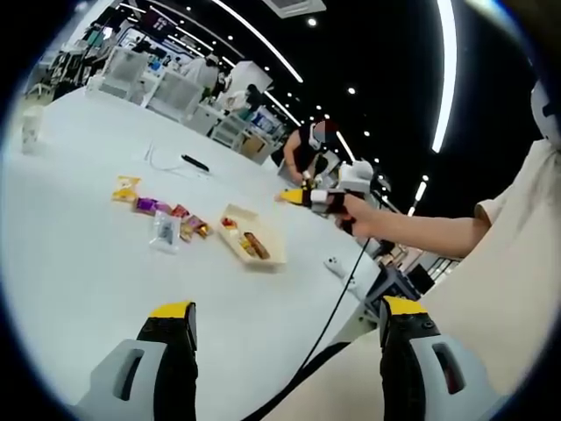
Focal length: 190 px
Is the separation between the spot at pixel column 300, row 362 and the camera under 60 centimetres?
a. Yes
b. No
a
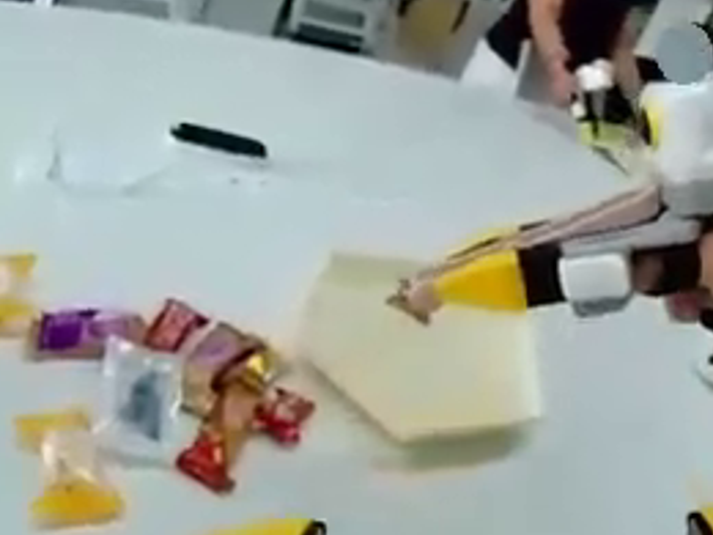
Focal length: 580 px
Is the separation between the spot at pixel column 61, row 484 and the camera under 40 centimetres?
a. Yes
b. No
a
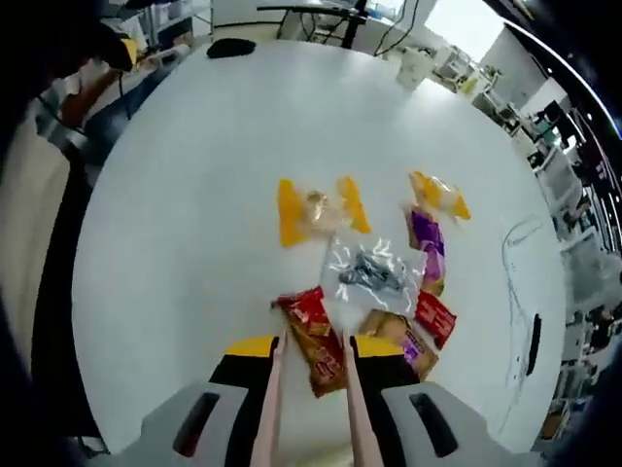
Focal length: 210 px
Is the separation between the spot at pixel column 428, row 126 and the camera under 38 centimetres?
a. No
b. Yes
b
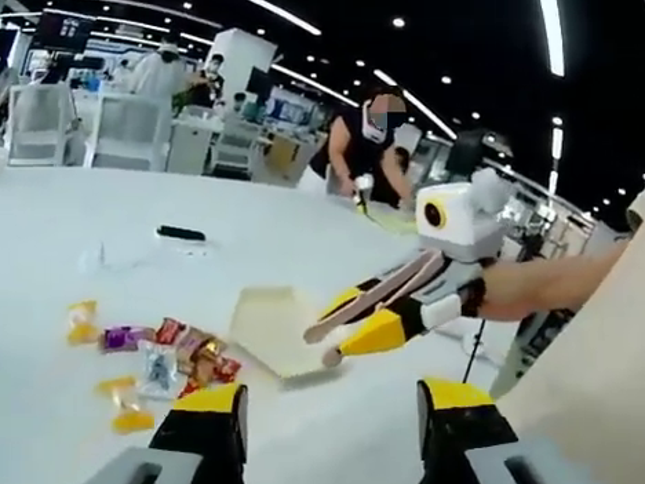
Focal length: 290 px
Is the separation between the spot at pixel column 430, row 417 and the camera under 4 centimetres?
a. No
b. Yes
a
